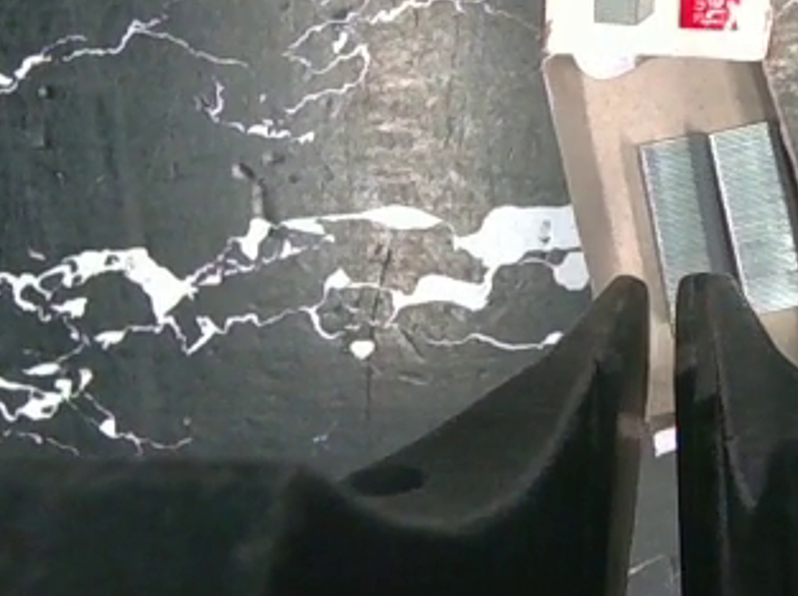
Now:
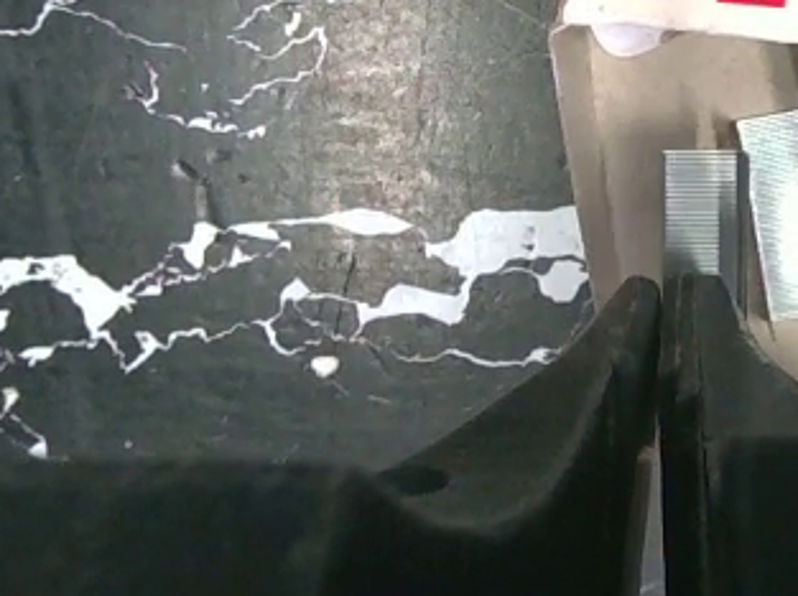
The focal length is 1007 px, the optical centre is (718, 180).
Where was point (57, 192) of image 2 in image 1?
[133, 191]
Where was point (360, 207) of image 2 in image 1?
[396, 204]
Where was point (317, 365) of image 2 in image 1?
[355, 348]
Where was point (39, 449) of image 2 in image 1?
[107, 425]
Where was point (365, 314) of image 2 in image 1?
[399, 301]
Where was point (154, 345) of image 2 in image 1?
[212, 329]
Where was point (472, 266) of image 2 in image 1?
[495, 257]
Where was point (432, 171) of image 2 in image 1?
[459, 171]
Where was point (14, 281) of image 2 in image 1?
[92, 272]
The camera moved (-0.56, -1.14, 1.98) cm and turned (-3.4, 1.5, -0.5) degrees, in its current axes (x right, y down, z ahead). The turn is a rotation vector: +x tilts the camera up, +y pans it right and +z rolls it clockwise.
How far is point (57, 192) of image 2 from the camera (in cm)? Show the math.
In image 1: (133, 191)
Lens distortion: too large to triangulate
Depth by eye ≈ 16.0 cm
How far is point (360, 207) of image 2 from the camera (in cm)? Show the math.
In image 1: (396, 204)
Lens distortion: small
Without the rotation = (396, 204) rotated by (3.4, -1.5, 0.5) degrees = (367, 141)
Shift in y = 141 - 207 = -66 px
Pixels from centre = 141 - 180 = -39 px
Depth = (focal length * move down - pixels from centre * move ahead) / shift = (1007 * (-1.14) - (-39) * 1.98) / (-66) = (-1147.98 - (-77.22)) / (-66) = -1070.76 / (-66) = 16.2 cm
